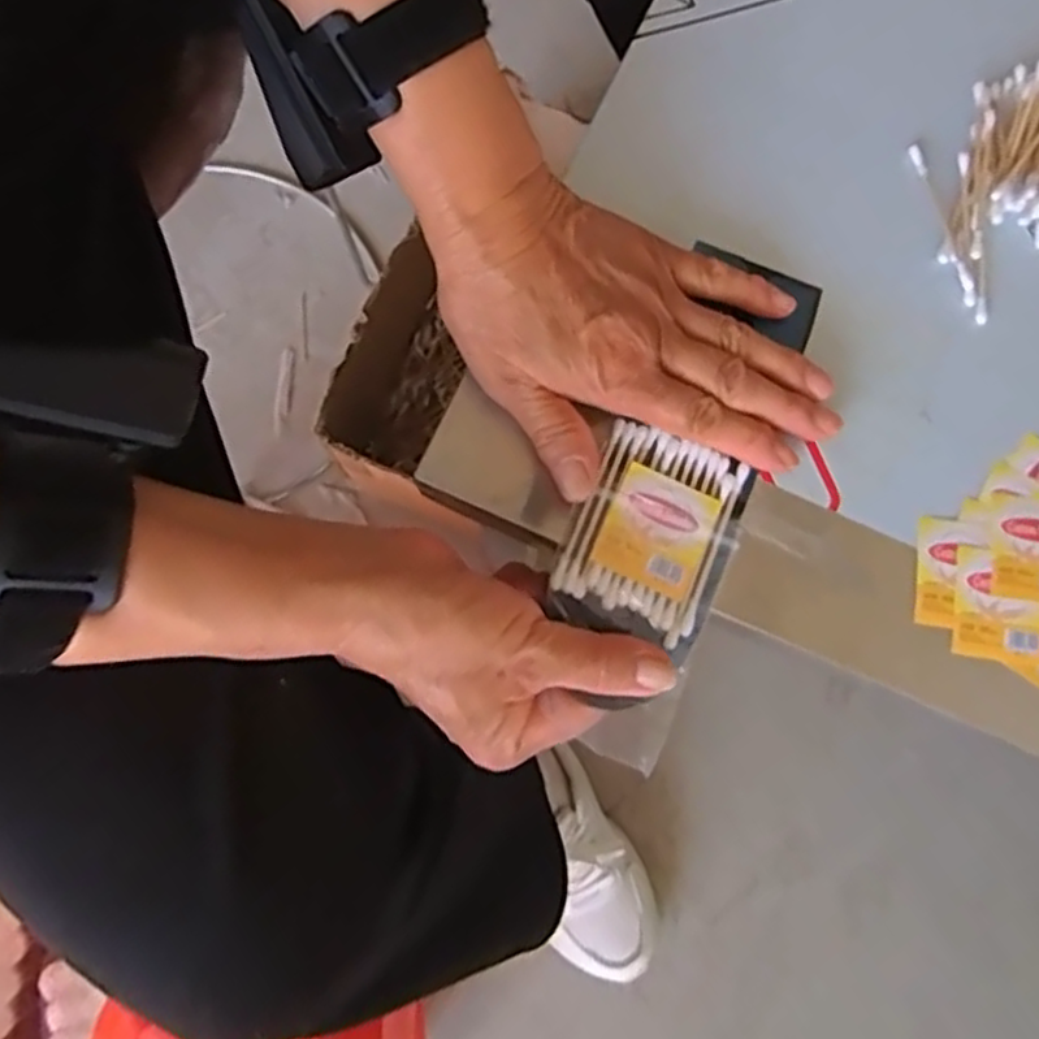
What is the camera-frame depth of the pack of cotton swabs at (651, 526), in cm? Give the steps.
Edge pixels: (675, 436), (600, 629)
Real size across the line of sight ≈ 8.1 cm
Size in pixels = sqrt((675 - 600)^2 + (629 - 436)^2) = 207 px
Focal length ≈ 860 px
Distance from the camera = focal length * real size / size in pixels = 860 * 8.1 / 207 = 33.7 cm
